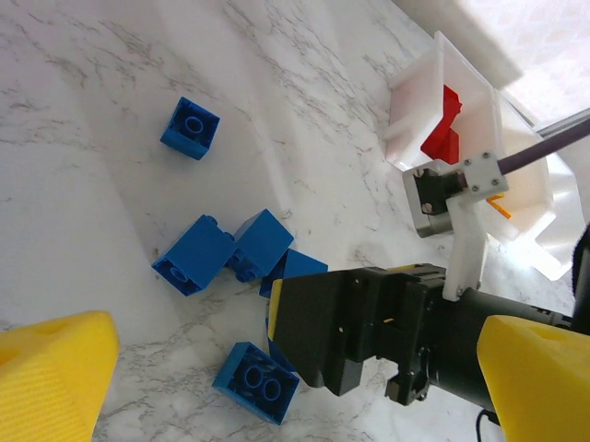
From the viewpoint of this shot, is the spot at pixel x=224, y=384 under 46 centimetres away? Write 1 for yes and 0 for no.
1
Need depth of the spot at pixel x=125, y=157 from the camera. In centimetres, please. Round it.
25 centimetres
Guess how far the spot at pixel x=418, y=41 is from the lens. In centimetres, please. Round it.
57 centimetres
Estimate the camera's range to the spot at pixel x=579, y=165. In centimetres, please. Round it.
77 centimetres
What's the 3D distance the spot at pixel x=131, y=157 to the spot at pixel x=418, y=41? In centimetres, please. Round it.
51 centimetres
